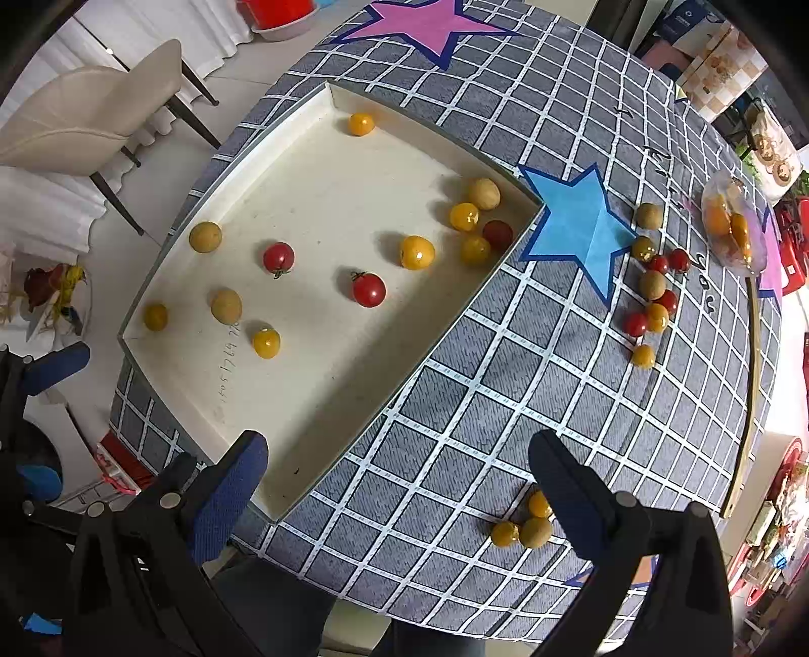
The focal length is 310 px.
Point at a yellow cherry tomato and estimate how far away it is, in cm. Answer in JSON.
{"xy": [417, 254], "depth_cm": 19.3}
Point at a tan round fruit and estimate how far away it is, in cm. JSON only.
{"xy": [226, 307], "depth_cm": 19.7}
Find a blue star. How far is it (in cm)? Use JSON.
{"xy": [580, 229], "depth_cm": 20.8}
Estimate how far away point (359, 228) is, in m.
0.214
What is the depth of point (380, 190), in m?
0.215
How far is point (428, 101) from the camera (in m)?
0.219
